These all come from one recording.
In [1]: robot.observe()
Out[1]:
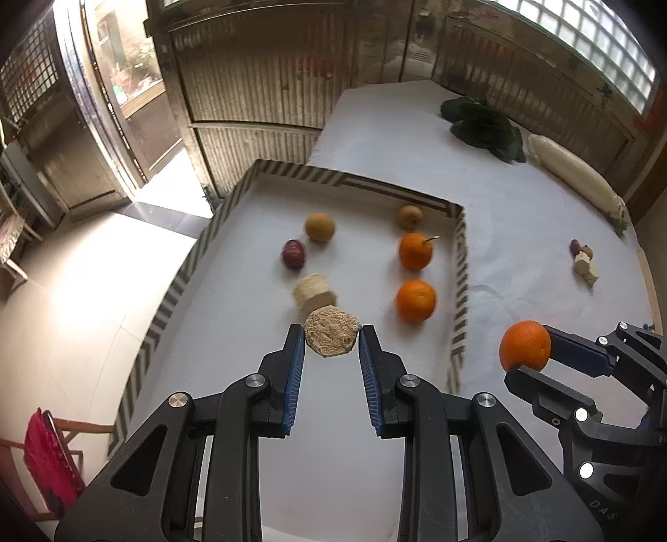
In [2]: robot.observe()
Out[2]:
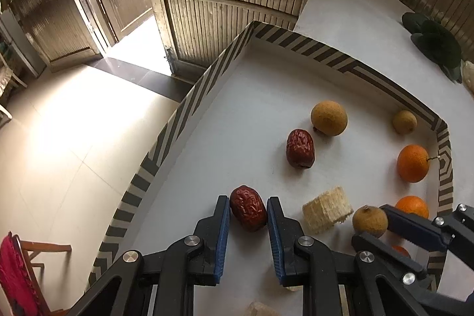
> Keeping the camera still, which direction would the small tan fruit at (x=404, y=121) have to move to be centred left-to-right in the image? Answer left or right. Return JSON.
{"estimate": "left"}
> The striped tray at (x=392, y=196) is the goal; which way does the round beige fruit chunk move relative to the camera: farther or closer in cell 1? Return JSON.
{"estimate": "farther"}
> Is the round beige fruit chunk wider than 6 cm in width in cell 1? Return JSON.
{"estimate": false}
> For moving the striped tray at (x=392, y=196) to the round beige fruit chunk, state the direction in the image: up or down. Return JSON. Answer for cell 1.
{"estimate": "down"}
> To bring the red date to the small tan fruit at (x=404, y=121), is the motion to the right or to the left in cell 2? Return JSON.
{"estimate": "right"}
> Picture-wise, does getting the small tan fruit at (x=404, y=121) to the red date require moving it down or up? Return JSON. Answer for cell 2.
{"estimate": "down"}
